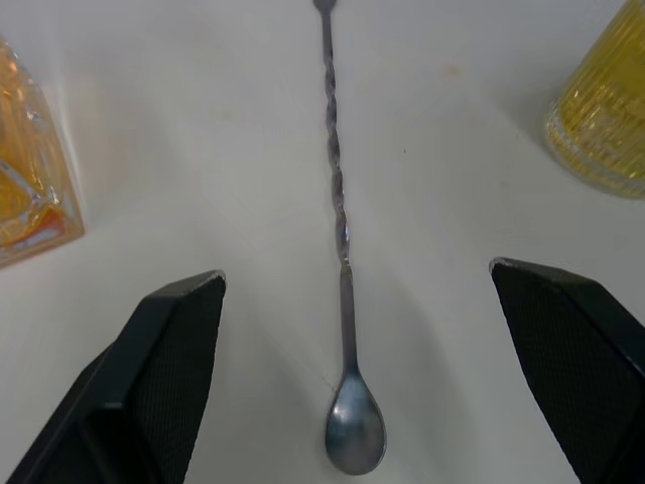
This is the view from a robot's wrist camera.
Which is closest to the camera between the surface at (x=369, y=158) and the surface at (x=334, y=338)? surface at (x=334, y=338)
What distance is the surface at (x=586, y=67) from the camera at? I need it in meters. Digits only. 0.167
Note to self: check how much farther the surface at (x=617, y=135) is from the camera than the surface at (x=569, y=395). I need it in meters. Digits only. 0.091
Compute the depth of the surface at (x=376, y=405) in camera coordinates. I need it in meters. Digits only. 0.133
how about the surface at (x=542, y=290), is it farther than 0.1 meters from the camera no
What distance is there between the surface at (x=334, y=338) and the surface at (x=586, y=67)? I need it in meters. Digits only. 0.155
